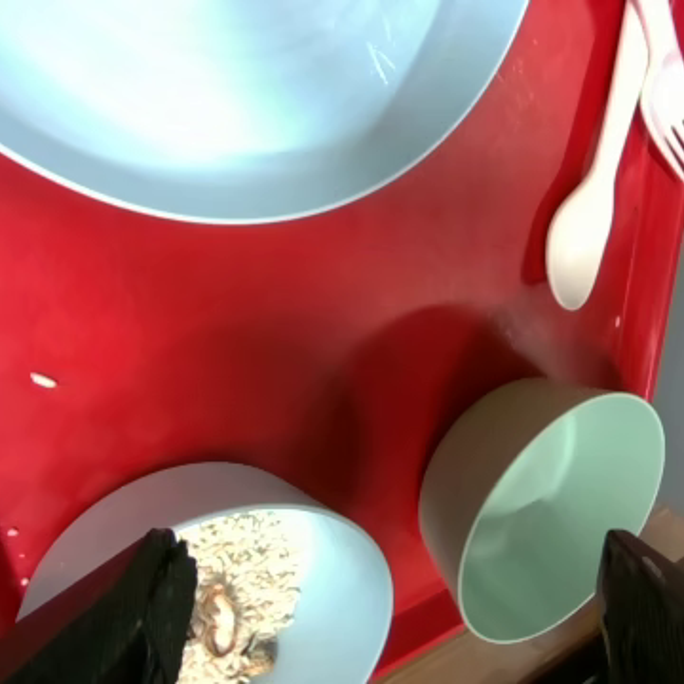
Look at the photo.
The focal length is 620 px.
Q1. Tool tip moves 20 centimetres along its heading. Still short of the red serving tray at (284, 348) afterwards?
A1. no

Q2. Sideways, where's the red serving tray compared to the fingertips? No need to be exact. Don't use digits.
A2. left: four centimetres

